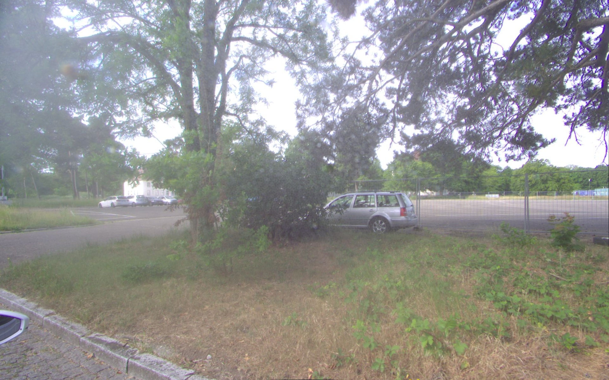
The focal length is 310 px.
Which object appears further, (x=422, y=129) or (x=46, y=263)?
(x=422, y=129)

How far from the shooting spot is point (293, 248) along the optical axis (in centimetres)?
772

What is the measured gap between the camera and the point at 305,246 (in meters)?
7.84

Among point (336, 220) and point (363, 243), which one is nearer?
point (363, 243)

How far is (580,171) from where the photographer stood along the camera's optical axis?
30.4 ft

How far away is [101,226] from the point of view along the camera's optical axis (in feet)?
49.0

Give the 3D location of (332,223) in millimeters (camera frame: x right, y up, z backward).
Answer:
(792, -777, -8975)

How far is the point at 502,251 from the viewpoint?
630 centimetres

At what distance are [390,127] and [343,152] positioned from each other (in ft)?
4.93

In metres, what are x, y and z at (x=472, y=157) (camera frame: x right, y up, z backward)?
(5.95, 1.32, -11.04)

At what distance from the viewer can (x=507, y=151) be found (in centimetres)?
1089

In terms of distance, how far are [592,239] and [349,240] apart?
7.64 meters

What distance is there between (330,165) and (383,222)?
2701mm

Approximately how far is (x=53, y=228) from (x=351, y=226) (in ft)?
46.5

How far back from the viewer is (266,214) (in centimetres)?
835

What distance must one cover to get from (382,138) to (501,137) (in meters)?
4.82

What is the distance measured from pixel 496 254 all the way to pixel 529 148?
6.52 m

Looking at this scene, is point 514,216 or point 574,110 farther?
point 514,216

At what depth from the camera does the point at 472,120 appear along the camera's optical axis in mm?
11112

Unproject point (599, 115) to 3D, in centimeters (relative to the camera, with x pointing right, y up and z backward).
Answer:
(894, 234, -946)

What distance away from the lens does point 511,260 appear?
17.9ft

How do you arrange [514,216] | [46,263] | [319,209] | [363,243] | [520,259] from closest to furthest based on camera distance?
[520,259] < [46,263] < [363,243] < [319,209] < [514,216]

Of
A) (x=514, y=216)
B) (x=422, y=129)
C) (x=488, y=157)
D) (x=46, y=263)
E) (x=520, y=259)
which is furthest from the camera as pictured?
(x=514, y=216)
